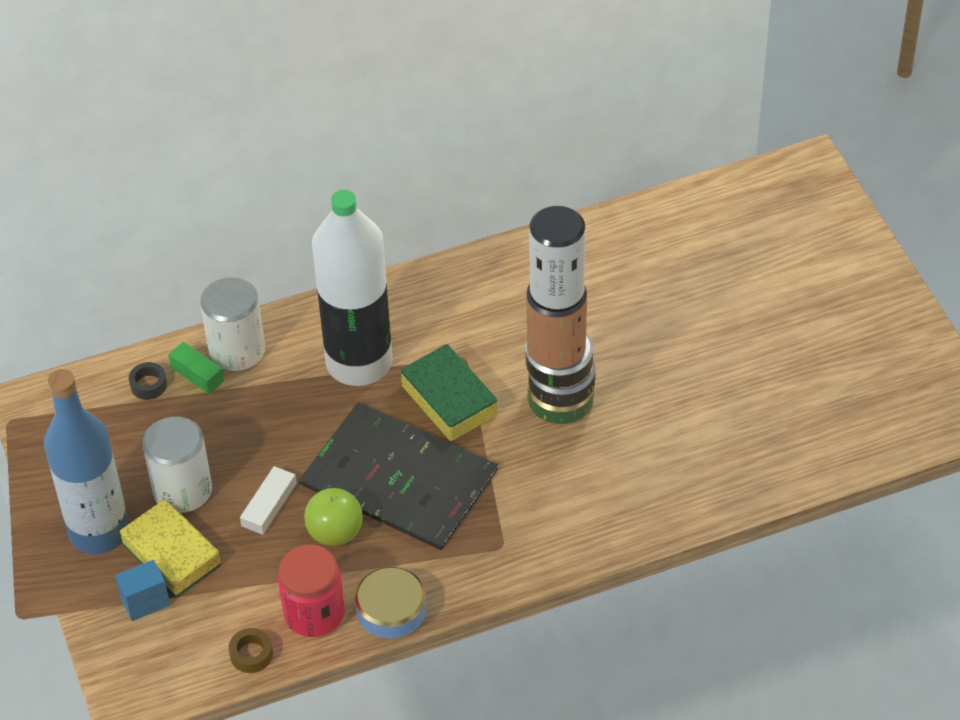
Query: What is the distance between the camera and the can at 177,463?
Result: The can at 177,463 appears at a camera distance of 2.97 m.
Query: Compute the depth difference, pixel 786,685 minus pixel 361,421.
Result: In this image, pixel 786,685 is behind pixel 361,421 by roughly 0.68 m.
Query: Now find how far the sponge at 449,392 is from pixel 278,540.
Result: The actual distance between pixel 278,540 and the sponge at 449,392 is close to 0.29 m.
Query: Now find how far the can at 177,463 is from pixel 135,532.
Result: Measured in 3D, the distance from pixel 135,532 to the can at 177,463 is 0.11 m.
